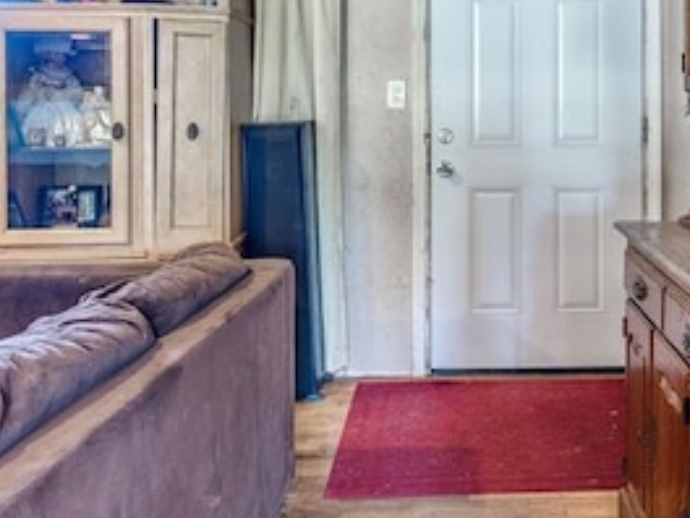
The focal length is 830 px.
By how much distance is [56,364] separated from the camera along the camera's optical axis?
126cm

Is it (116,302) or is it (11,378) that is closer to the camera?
(11,378)

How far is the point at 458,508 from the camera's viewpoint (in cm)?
244

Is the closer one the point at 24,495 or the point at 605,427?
the point at 24,495

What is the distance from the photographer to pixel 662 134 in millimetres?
3330

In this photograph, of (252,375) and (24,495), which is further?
(252,375)

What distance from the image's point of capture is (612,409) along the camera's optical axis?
3099mm

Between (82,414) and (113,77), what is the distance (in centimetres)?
204

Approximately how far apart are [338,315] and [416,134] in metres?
0.82

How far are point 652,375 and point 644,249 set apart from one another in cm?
28

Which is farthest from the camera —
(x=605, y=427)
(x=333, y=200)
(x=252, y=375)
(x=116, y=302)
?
(x=333, y=200)

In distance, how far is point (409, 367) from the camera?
3611mm

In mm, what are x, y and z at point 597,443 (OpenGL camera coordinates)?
(864, -620, -2817)

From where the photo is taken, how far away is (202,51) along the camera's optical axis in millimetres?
3086

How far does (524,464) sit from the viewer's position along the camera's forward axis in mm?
2696

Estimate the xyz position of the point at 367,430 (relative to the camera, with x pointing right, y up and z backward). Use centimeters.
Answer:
(10, -59, -304)

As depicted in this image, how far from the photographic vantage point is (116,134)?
10.2ft

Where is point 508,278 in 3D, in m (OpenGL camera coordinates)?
(0.70, -0.08, -3.51)

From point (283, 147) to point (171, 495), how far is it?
1.92 m

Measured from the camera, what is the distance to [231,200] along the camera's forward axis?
3.20m

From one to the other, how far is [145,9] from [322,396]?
1.61 metres

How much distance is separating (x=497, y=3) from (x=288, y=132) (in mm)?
1024

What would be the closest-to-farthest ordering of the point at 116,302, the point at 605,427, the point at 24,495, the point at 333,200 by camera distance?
the point at 24,495
the point at 116,302
the point at 605,427
the point at 333,200
